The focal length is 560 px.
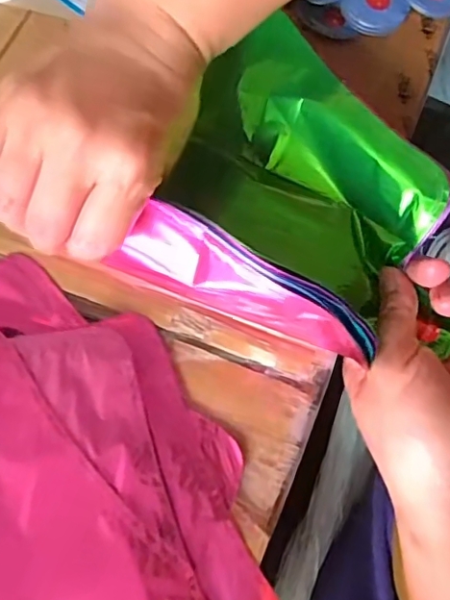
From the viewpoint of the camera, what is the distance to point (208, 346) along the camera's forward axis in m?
0.295

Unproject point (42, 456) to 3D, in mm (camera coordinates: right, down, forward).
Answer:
(-80, 68, 271)

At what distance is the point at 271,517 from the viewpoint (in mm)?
271

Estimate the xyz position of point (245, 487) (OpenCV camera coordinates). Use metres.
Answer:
(0.011, 0.086, 0.275)

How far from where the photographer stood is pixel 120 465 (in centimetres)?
27.0

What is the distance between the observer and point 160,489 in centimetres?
26.9

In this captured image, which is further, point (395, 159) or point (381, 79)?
point (381, 79)

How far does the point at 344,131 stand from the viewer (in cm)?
28.1

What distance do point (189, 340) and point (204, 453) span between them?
0.055 m

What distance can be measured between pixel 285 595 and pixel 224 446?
21.5 centimetres

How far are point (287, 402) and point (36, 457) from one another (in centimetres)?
11.8

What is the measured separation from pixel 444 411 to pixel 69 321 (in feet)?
0.607

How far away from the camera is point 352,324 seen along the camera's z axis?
0.241 meters

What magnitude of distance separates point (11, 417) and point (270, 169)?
18.0 cm

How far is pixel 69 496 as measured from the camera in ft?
0.873

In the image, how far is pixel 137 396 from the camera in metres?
0.279

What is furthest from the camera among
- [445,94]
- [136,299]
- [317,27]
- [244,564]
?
[445,94]

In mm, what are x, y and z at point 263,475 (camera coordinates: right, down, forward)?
(20, 81, 277)

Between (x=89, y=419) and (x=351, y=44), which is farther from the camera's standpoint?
(x=351, y=44)

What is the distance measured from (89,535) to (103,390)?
61 millimetres

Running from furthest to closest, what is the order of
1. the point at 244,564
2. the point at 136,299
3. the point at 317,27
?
1. the point at 317,27
2. the point at 136,299
3. the point at 244,564

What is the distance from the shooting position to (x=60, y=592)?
0.257 meters

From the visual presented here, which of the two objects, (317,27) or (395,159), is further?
(317,27)
